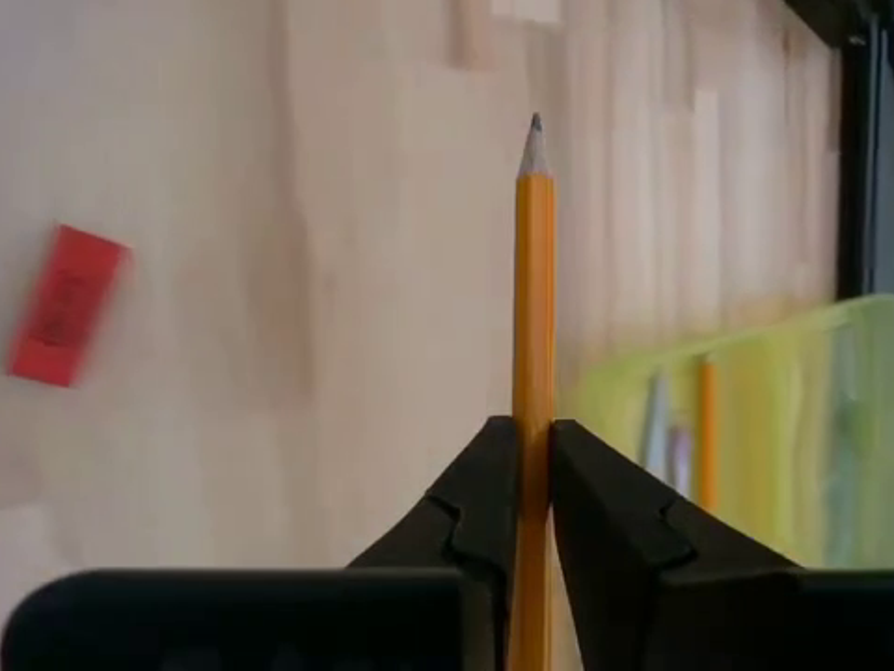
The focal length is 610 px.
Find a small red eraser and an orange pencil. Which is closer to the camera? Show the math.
Small red eraser: pixel (73, 286), depth: about 19.3 cm
Orange pencil: pixel (533, 185), depth: about 11.0 cm
Depths: 11.0 < 19.3
Closer to the camera: orange pencil
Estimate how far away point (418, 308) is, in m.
0.26
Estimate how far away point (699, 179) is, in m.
0.35
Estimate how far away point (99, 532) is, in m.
0.20
